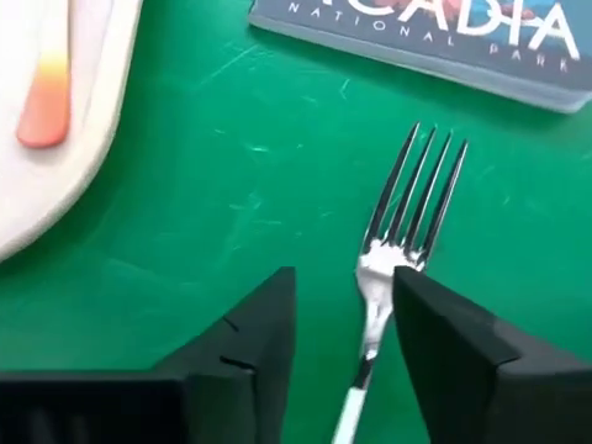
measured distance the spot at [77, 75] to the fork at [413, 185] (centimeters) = 15
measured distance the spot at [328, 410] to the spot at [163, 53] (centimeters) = 16
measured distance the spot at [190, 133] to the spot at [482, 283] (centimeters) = 13
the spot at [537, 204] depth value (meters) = 0.16
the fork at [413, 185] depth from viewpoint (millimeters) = 163
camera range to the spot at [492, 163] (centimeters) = 17
